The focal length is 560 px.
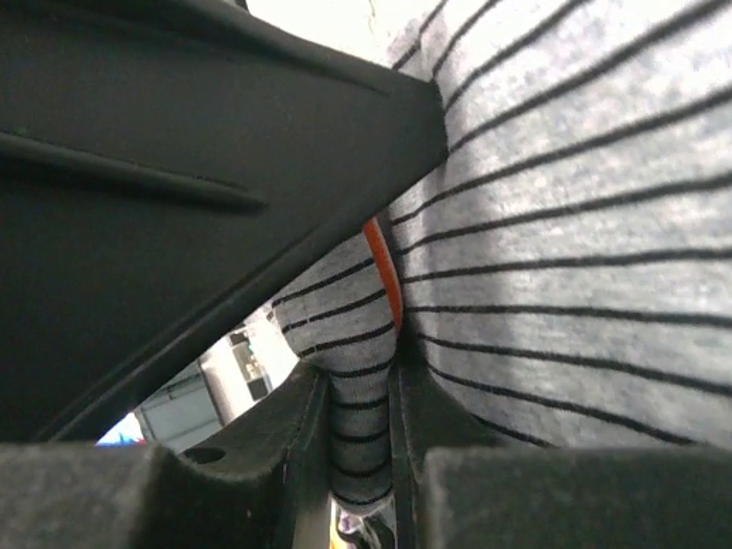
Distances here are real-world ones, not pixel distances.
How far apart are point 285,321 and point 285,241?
0.047 m

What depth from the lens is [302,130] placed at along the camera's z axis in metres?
0.079

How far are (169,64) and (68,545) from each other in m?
0.059

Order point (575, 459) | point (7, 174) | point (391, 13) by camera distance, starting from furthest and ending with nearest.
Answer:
point (391, 13) → point (7, 174) → point (575, 459)

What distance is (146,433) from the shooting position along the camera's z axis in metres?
2.174

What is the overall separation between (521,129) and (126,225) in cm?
5.3

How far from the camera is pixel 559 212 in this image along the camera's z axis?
0.076 metres

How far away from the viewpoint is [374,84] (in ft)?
0.273

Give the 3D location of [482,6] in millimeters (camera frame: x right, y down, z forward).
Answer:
(16, -37, 76)

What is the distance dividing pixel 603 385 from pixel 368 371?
0.048m

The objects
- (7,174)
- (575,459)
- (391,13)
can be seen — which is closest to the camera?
(575,459)

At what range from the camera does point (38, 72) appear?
0.066m

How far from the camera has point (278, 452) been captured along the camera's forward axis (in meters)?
0.075

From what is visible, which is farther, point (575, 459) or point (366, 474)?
point (366, 474)

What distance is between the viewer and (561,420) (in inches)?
3.47

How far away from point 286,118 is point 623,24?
44 millimetres

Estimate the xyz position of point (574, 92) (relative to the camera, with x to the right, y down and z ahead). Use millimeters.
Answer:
(25, -22, 66)

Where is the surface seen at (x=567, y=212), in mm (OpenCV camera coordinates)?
(27, -8, 74)

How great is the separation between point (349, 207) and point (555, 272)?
32 mm

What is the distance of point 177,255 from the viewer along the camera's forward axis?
0.072 metres

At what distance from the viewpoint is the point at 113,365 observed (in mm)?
69

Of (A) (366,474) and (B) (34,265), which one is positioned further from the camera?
(A) (366,474)
